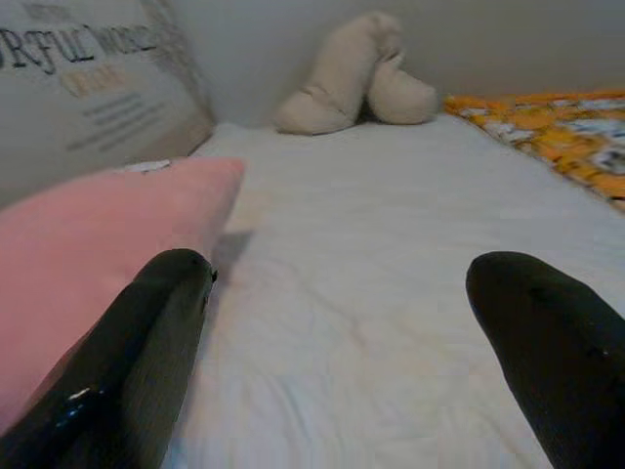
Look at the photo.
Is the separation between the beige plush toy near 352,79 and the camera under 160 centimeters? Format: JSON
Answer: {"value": true}
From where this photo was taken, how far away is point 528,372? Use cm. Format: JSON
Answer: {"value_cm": 8.0}
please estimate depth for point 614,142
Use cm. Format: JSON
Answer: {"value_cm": 82.6}
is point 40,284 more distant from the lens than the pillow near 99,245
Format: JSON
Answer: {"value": false}
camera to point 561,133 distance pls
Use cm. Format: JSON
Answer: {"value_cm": 89.7}
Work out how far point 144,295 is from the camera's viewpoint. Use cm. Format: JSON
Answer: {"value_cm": 7.5}
